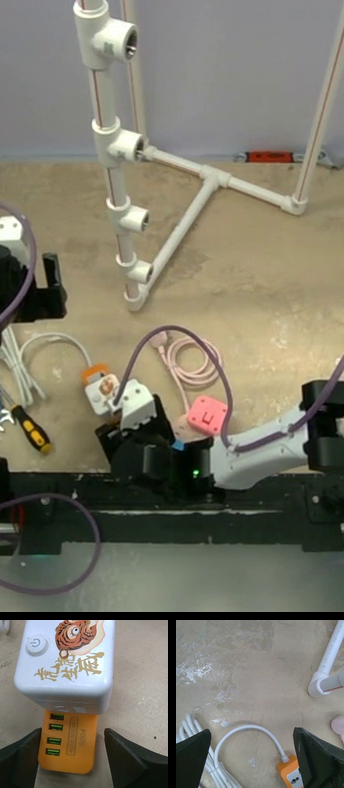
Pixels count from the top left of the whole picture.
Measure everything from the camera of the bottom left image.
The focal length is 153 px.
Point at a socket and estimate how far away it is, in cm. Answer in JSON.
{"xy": [68, 754], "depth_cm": 12.7}
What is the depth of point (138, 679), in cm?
17.4
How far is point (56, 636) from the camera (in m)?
0.083
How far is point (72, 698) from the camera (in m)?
0.081
